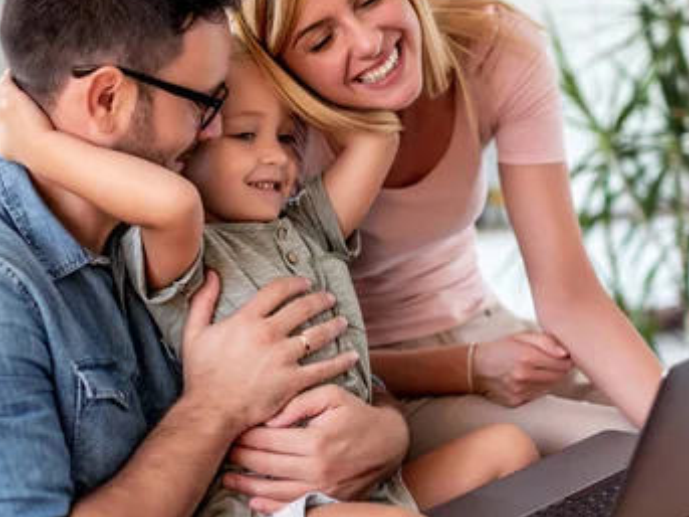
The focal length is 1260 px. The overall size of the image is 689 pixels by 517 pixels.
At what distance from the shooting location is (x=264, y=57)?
62.3 inches

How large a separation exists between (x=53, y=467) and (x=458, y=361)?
0.79 m

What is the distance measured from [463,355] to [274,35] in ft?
1.77

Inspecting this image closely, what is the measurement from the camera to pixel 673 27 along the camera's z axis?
2.61 m

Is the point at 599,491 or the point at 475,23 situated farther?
the point at 475,23

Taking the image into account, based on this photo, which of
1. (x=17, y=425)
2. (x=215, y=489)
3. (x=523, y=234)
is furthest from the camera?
(x=523, y=234)

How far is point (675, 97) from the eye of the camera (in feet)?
8.75

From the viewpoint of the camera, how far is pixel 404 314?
1925mm

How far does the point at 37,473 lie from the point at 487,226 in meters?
3.87

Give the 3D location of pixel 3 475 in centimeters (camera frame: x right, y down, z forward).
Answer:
(-30, 19, 113)

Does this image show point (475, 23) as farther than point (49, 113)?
Yes

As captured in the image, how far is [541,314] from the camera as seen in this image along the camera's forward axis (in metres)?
1.84

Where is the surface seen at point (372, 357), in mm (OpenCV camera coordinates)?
(41, 143, 1840)

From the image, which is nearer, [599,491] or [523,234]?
[599,491]

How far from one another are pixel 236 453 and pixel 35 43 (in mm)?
483

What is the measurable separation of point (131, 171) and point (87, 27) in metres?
0.16

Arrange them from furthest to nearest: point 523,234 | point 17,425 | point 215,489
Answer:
1. point 523,234
2. point 215,489
3. point 17,425

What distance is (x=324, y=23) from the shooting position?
1637mm

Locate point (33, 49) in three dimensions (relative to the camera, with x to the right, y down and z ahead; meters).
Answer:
(-0.32, -0.22, 1.31)

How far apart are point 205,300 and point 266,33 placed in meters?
0.41

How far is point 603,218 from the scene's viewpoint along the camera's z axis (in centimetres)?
269

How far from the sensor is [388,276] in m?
1.90

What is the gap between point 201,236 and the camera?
1.35 m
